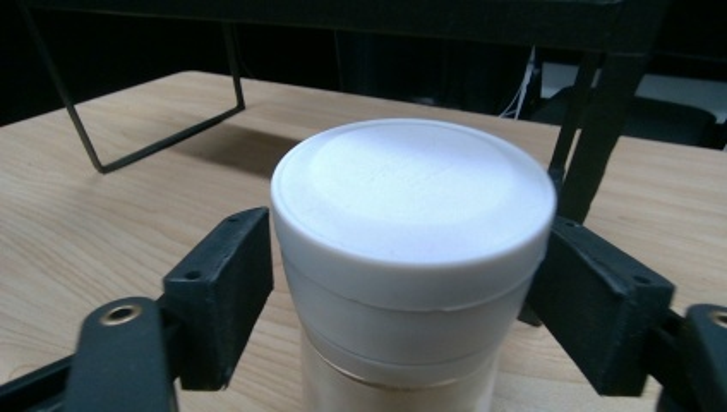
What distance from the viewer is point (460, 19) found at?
131mm

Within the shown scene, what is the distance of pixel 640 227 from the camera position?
23.9 centimetres

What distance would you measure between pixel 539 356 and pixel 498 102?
1737 millimetres

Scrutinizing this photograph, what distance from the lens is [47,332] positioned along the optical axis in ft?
0.610

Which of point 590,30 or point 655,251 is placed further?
point 655,251

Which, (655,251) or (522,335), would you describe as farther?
(655,251)

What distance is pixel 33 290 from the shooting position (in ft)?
0.685

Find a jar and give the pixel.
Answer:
(412, 258)

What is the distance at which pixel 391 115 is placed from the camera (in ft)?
1.380

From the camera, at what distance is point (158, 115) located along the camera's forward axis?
426mm

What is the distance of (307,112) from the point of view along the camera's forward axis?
1.412 ft

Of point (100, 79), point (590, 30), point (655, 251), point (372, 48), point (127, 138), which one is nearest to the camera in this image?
point (590, 30)

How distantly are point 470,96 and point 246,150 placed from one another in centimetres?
178.1

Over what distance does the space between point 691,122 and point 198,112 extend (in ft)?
3.111

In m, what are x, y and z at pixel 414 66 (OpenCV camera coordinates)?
(0.277, -0.756, 2.017)

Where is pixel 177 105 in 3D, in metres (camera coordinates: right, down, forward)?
(-0.227, -0.123, 0.454)

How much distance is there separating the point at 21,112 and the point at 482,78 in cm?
170.3

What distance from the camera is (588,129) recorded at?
0.419ft
